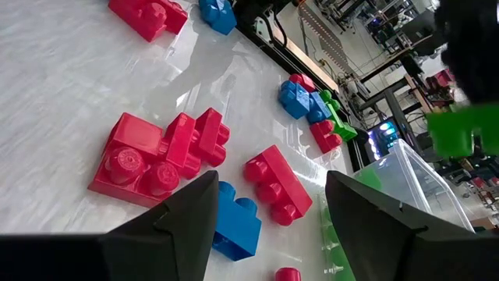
[request] The blue block located at (238, 222) stays put; if you carried the red two-stud block located at (148, 158) there, would you move it right or left across the image?
A) left B) right
[reply] B) right
[request] As seen in the frame, should the blue block located at (238, 222) be carried up or down to reach the red two-stud block located at (148, 158)?
A) up B) down
[reply] A) up
[request] After a forward step of 20 cm, would the gripper's fingertips sit beyond the red two-stud block located at (148, 158)?
A) No B) Yes
[reply] B) Yes
